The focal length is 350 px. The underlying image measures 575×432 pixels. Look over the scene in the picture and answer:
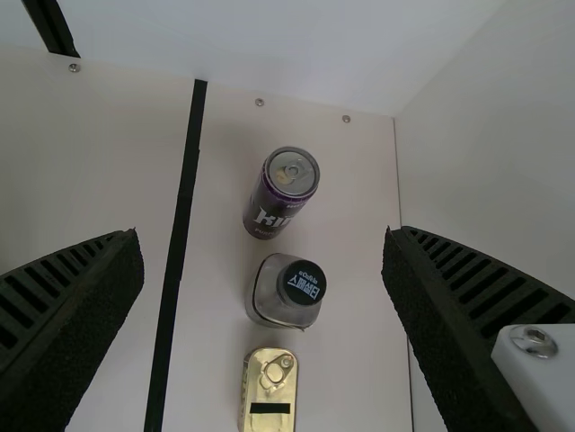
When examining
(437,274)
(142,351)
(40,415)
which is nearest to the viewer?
(40,415)

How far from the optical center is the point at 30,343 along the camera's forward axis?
64 mm

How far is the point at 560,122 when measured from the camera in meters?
0.308

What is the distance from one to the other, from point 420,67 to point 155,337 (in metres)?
0.484

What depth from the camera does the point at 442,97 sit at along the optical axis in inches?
18.53

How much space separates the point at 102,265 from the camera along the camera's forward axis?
0.287 feet

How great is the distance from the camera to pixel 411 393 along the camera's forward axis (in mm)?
452

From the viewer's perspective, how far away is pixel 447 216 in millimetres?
436

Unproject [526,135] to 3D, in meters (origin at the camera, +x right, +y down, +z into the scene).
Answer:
(0.232, -0.078, 0.339)

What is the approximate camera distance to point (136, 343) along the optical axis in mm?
393

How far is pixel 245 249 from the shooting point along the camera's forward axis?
45.8cm

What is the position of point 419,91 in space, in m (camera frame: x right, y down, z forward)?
(0.196, -0.186, 0.526)

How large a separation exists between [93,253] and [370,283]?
43.5 cm

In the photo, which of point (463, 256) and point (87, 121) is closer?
point (463, 256)

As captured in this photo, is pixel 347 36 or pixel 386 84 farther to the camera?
pixel 386 84

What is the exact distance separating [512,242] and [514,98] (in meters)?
0.148

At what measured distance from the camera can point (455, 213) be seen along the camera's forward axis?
42.3 centimetres

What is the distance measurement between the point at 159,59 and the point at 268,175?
0.285 m

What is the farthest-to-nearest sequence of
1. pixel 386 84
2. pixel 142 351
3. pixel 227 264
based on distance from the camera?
1. pixel 386 84
2. pixel 227 264
3. pixel 142 351

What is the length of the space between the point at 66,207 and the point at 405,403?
486mm

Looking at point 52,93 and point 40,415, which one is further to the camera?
point 52,93

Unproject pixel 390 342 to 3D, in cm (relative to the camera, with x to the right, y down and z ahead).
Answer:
(13.6, 16.8, 46.7)

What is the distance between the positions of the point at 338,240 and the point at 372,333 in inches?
5.14
